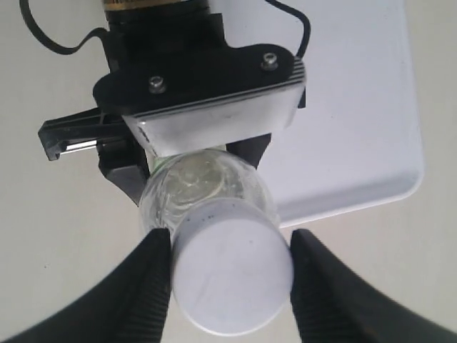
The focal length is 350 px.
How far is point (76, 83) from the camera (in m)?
0.31
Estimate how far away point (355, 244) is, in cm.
37.8
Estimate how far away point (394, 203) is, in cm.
38.5
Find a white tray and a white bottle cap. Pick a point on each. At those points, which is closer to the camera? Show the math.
White tray: at (348, 155), depth ≈ 36.6 cm
White bottle cap: at (232, 296), depth ≈ 10.4 cm
Compare the depths: 10.4 < 36.6
Closer: white bottle cap
